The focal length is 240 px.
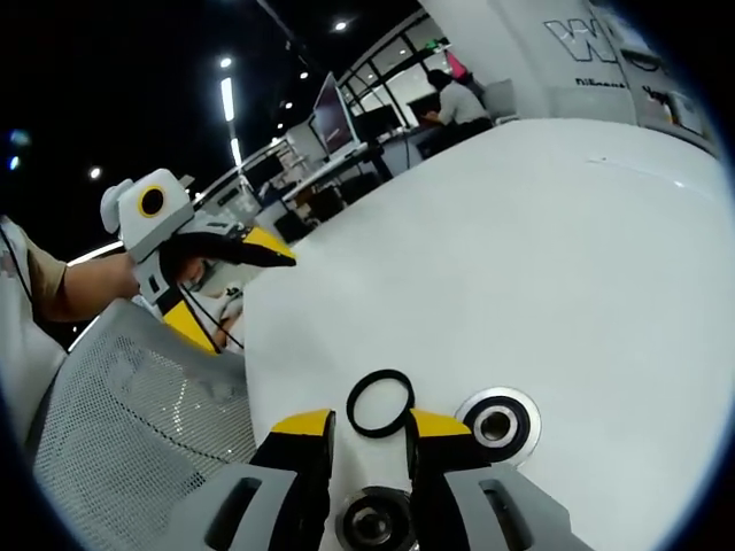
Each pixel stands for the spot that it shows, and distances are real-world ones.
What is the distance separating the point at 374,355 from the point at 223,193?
481.8 cm

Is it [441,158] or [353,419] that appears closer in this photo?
[353,419]

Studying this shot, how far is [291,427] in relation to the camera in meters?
0.09

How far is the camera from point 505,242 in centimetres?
19.7

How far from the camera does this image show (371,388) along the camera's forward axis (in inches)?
6.07

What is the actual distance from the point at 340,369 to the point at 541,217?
0.794 ft

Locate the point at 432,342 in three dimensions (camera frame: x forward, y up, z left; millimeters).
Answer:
(160, -34, -42)

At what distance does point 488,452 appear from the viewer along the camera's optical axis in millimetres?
76

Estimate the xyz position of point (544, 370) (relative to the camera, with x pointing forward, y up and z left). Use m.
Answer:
(0.103, -0.043, -0.096)

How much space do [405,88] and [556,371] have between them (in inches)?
159.42

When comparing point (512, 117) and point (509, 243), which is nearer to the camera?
point (509, 243)

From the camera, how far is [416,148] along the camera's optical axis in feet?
5.60

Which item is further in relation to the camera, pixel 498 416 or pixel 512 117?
pixel 512 117

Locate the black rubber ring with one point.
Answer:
[350, 404]

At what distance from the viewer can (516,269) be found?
0.551ft

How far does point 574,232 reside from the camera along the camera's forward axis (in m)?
0.16

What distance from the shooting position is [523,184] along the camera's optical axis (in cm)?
26.3

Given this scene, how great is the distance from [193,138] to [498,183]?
12.687 ft
